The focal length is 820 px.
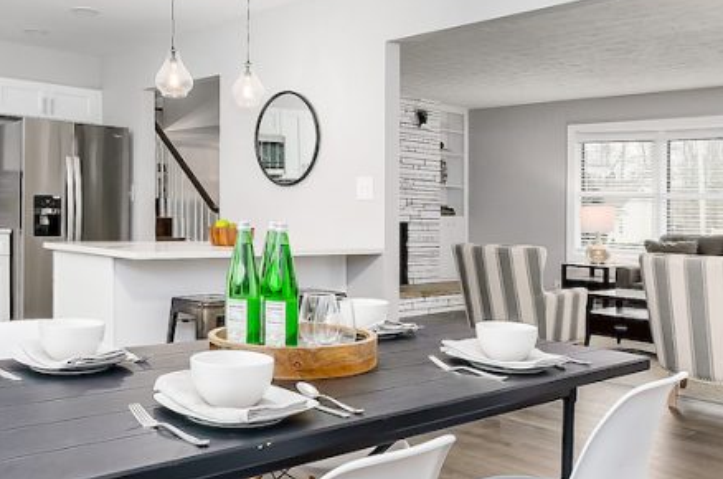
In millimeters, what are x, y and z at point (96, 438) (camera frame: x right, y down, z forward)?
(-408, 304, 1222)

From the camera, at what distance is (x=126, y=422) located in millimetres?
1322

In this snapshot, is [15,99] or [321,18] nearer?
[321,18]

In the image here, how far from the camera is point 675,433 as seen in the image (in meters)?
4.17

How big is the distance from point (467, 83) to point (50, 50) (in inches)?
157

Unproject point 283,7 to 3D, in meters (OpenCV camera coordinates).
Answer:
(-0.52, -1.51, 5.23)

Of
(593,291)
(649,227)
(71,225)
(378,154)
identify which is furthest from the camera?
(649,227)

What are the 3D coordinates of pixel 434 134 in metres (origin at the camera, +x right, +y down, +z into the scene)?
(0.83, -1.24, 9.66)

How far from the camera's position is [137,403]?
143cm

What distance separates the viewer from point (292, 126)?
5.18 m

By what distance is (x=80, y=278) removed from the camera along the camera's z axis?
4281mm

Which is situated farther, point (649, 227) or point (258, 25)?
point (649, 227)

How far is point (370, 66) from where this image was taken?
474 cm

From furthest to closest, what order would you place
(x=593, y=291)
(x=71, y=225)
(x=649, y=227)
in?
(x=649, y=227)
(x=593, y=291)
(x=71, y=225)

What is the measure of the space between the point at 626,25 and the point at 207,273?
351 cm

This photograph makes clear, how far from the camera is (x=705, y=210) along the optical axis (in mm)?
8680

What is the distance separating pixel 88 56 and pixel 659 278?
4900mm

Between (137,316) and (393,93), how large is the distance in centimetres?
192

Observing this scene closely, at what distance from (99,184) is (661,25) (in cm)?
433

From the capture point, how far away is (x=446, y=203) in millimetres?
9970

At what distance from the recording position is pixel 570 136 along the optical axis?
940cm

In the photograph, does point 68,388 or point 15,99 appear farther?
point 15,99

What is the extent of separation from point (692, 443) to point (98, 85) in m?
5.35
